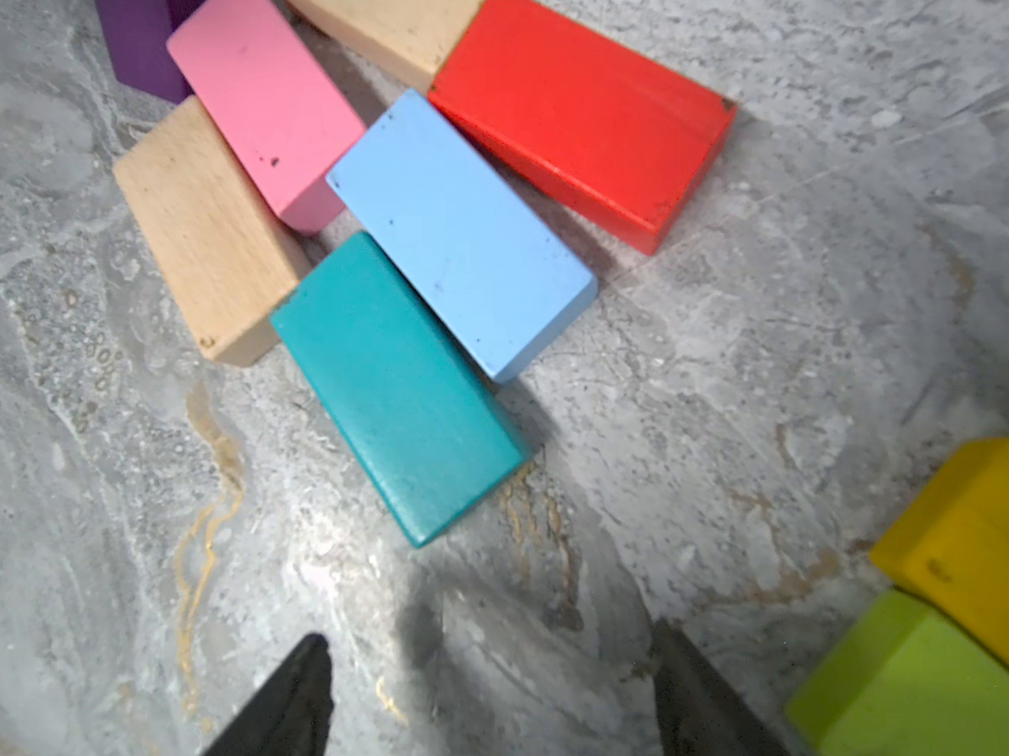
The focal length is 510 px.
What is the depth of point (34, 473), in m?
0.138
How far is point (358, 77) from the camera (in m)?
0.136
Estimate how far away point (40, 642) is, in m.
0.131
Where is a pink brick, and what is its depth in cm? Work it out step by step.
Position in the image: (281, 111)
Edge pixels: (225, 139), (321, 69)
Size in pixels = √((321 - 225)² + (139 - 69)²) = 119 px
Actual size ≈ 2.8 cm
Distance = focal length · actual size / size in pixels = 510 · 2.8 / 119 = 12.0 cm
